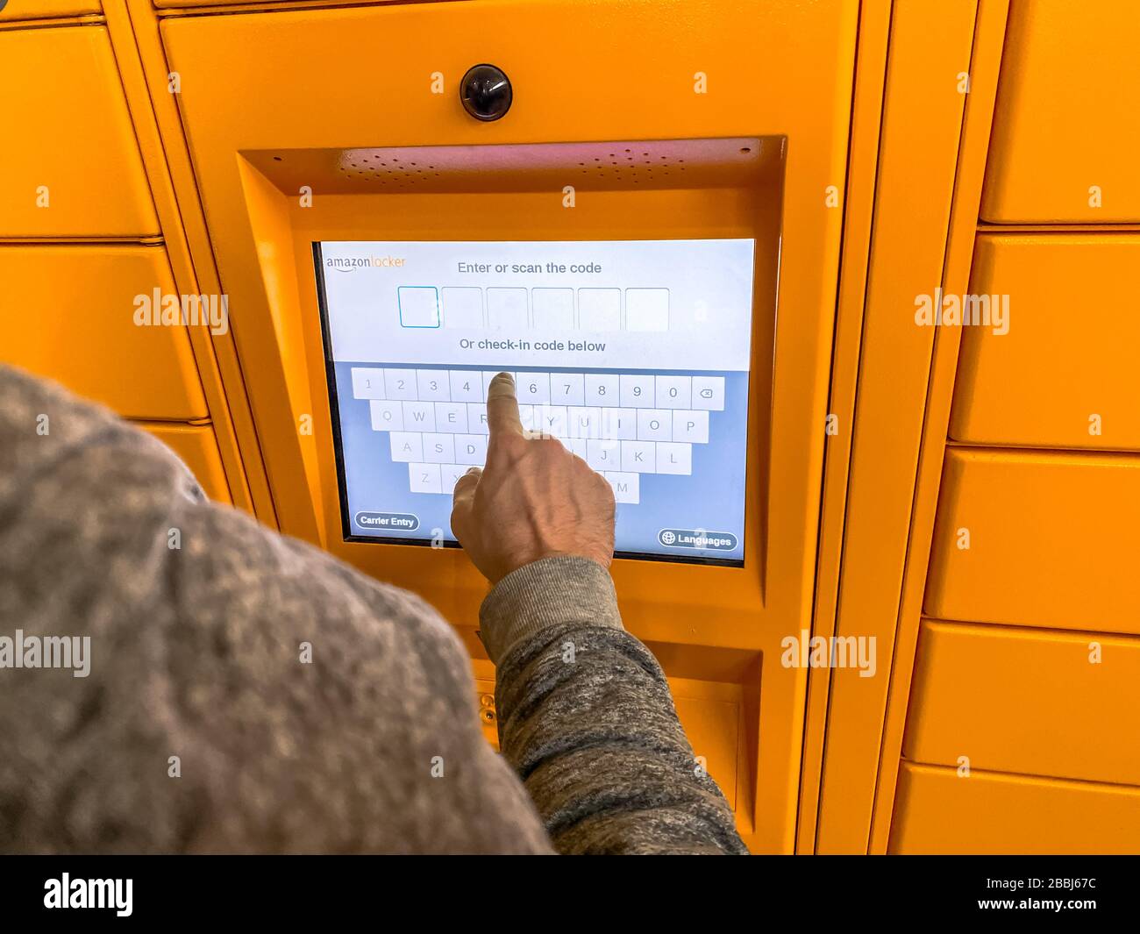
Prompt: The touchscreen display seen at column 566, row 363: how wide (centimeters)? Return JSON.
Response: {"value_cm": 29.5}

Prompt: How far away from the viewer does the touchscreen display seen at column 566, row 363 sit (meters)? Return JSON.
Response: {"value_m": 0.690}

